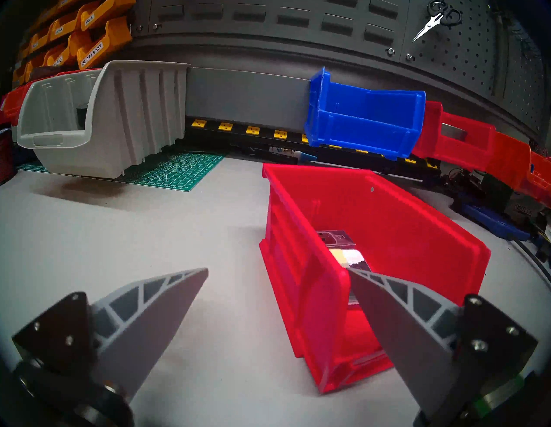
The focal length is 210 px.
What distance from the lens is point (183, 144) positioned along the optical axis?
17.81 inches

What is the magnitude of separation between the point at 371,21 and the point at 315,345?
454 mm

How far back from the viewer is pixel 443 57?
0.300m

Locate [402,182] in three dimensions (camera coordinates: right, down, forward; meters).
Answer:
(0.283, -0.068, 0.451)

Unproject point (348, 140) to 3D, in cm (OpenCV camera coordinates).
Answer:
(7.0, -6.9, 19.6)

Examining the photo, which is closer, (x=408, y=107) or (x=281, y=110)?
(x=408, y=107)

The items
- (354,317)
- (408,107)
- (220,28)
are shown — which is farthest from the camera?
(220,28)

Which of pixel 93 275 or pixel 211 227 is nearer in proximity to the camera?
pixel 93 275

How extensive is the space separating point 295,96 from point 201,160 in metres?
0.202

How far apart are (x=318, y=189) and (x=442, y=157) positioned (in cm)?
19.0

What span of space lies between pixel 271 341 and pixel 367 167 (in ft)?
1.513

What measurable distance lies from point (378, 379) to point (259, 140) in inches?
17.30

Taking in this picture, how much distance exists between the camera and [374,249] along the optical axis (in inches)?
6.85

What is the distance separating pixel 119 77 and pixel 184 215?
0.162 m

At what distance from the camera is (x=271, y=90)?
0.334 m

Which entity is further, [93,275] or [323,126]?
[323,126]

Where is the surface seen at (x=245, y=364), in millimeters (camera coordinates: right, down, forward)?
(-16, 82, 107)

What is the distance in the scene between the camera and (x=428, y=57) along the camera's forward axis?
1.004ft

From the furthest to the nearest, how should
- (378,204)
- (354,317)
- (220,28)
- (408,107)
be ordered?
1. (220,28)
2. (408,107)
3. (378,204)
4. (354,317)

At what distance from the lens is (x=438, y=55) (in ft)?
0.983

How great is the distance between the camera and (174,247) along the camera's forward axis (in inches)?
7.07

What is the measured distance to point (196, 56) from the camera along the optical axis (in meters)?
0.341

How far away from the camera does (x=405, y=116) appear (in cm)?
20.3
